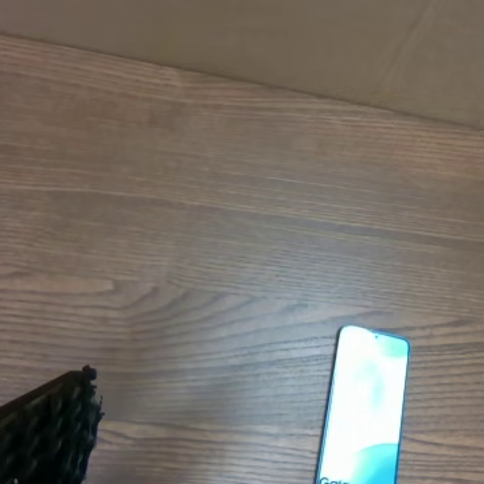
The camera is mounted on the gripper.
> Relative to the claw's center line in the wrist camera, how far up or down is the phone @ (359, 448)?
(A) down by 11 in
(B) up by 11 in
(A)
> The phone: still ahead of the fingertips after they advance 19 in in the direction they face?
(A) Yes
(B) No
(B)
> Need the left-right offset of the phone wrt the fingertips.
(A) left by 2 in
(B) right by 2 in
(B)
